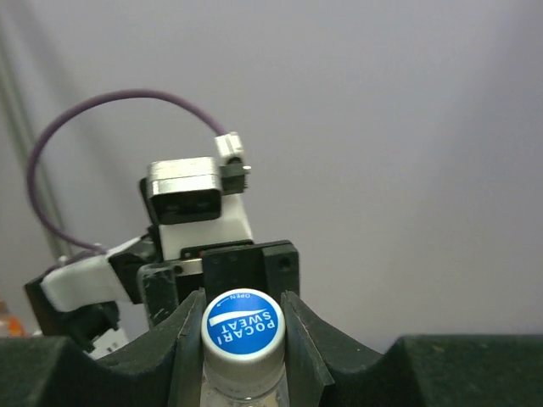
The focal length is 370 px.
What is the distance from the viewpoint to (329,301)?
80.8 cm

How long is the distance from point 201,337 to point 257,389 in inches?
1.49

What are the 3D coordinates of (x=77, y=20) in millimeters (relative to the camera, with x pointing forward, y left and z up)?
(580, 316, 298)

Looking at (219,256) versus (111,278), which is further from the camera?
(111,278)

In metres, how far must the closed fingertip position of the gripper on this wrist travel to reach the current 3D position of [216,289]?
0.095

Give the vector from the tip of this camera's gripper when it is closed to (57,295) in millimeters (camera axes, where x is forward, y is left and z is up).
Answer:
(317, 270, -83)

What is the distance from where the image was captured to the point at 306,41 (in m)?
0.604

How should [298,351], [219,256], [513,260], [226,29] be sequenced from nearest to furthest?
[298,351]
[219,256]
[226,29]
[513,260]

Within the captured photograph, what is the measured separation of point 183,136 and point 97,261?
0.318 meters

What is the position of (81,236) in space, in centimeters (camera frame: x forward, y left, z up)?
(73.3, 39.0, -6.7)

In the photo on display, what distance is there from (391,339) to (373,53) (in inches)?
24.22

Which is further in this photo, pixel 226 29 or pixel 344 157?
pixel 344 157

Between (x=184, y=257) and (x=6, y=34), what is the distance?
1.994ft

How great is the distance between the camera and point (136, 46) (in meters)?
0.598

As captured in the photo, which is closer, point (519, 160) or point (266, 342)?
point (266, 342)

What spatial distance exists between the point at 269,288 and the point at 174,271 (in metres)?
0.061

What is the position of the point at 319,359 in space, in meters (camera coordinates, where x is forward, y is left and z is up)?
(0.072, -0.009, -0.030)

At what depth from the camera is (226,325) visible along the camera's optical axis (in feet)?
0.380

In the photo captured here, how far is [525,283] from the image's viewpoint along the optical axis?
2.621ft

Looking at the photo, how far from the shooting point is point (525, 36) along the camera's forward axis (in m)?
0.610

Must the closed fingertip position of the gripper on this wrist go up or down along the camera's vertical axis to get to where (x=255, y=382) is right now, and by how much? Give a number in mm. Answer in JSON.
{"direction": "down", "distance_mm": 18}

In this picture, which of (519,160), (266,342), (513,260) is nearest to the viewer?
(266,342)

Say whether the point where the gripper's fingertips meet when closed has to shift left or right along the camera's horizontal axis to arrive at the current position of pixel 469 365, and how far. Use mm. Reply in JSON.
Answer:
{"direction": "right", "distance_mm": 28}

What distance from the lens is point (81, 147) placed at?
2.171 ft

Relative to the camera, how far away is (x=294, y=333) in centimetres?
9.0

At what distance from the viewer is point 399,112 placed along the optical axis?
2.140 ft

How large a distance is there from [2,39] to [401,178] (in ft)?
2.413
